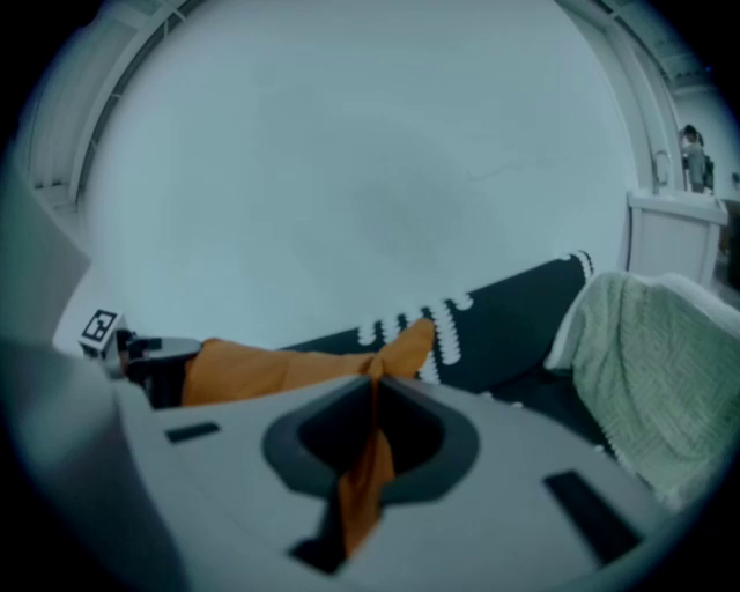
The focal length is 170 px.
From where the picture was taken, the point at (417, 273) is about 436 millimetres away.
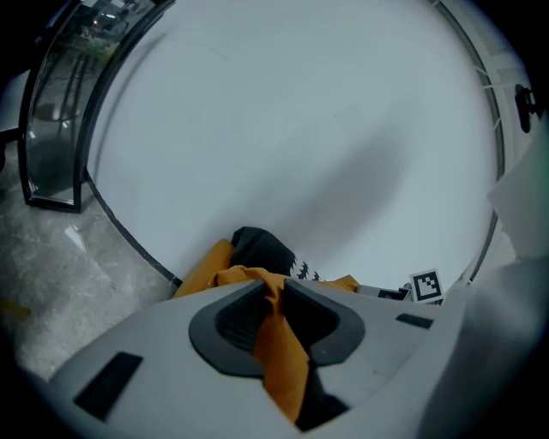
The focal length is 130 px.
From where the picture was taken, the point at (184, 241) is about 411 millimetres away.
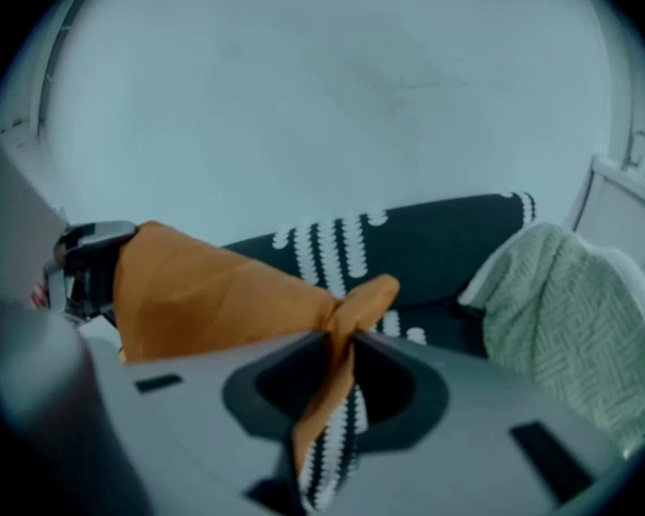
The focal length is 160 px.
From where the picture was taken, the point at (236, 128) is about 320 millimetres away.
